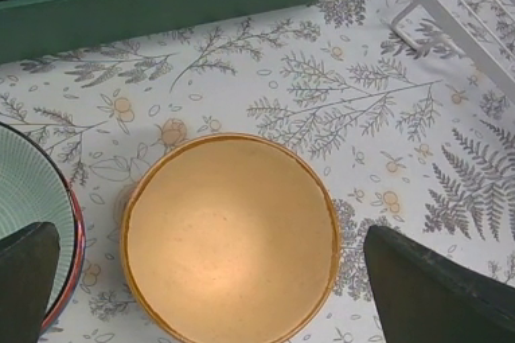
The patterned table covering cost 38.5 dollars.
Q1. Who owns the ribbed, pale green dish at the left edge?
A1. The photo can't show who owns that dish.

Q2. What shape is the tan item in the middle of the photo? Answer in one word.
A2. Round

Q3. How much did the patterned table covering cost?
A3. The patterned table covering cost 38.5 dollars.

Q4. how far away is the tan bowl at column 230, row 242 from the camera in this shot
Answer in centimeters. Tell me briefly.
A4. It's roughly 31.9 cm from the lens.

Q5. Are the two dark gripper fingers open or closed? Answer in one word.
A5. Open

